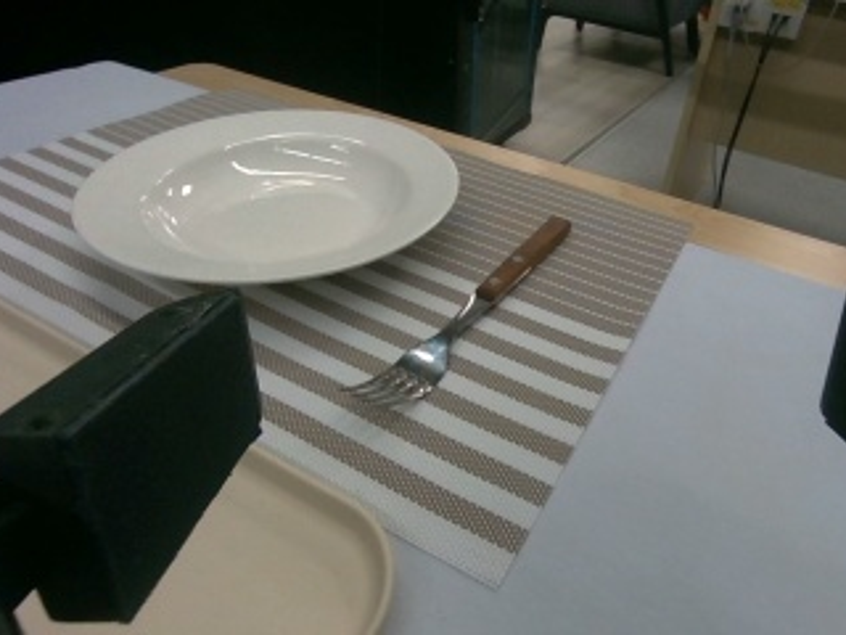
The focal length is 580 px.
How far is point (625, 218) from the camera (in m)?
0.407
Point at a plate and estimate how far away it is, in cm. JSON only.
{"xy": [263, 191], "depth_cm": 38.5}
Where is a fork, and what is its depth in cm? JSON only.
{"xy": [461, 318], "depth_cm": 30.3}
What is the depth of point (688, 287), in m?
0.347
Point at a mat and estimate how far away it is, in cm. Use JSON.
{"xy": [548, 398], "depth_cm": 26.9}
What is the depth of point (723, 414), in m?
0.269
